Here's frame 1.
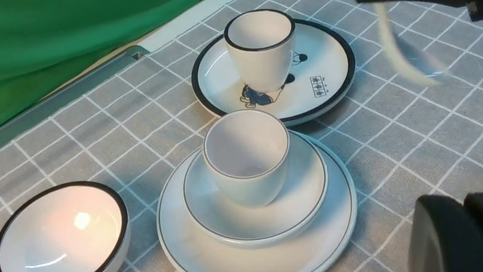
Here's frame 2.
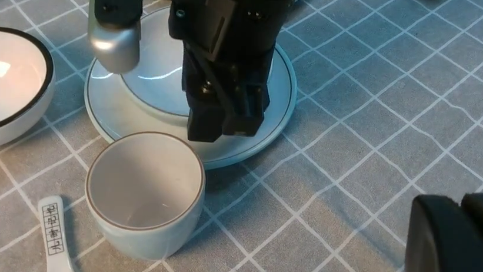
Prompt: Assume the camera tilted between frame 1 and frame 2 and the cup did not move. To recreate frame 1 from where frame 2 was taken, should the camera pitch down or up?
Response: down

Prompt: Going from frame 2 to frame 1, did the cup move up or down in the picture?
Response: up

